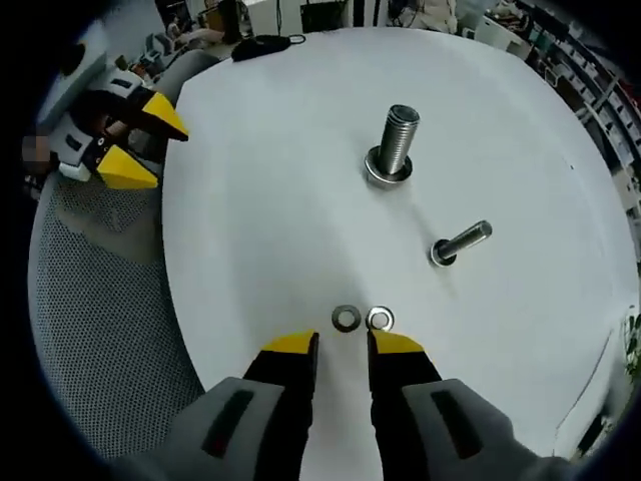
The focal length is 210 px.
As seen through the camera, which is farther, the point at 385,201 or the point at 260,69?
the point at 260,69

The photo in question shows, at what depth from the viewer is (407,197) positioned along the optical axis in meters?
0.158

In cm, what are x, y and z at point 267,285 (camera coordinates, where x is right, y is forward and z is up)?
(-4.7, 14.3, -3.2)

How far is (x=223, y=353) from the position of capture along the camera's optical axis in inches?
5.04

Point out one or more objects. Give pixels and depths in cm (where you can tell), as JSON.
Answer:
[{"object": "tabletop", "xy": [260, 180], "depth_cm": 16.8}, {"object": "mesh chair", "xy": [100, 301]}]

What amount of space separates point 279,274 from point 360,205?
0.077 m

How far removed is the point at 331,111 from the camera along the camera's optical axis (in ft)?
0.622

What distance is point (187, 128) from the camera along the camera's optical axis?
0.201 metres

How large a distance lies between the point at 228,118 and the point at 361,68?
0.187m

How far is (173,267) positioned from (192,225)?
0.042m

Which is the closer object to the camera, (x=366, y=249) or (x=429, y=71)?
(x=366, y=249)

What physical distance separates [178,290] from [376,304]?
16.2 cm

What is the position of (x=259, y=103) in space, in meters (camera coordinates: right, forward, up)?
(-0.087, 0.202, 0.161)

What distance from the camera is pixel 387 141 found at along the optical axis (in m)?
0.121

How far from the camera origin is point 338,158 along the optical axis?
6.71 inches

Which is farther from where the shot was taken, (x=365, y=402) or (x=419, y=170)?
(x=419, y=170)

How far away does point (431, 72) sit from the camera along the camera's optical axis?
220 mm

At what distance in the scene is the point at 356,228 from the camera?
0.499 ft
